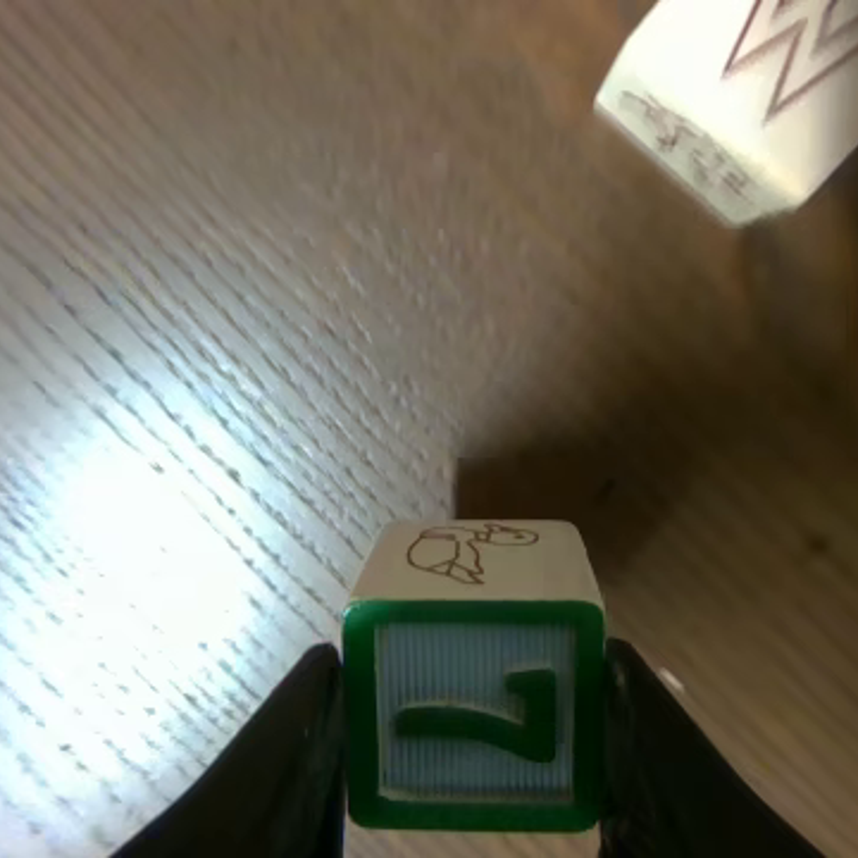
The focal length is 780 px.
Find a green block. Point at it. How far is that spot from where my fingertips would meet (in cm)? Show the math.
Where the fingertips would meet: pixel (456, 709), depth ≈ 9.5 cm
Green block: pixel (473, 620), depth ≈ 8.5 cm
Ahead = object depth - fingertip depth = 8.5 - 9.5 = -1.0 cm
Right of the fingertips ≈ 0.2 cm
Down from the fingertips ≈ -1.3 cm
Distance = sqrt(ahead^2 + right^2 + down^2) = sqrt((-1.0)^2 + 0.2^2 + (-1.3)^2) = 1.7 cm
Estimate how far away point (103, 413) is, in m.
0.14
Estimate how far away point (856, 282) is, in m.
0.13
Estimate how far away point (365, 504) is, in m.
0.14
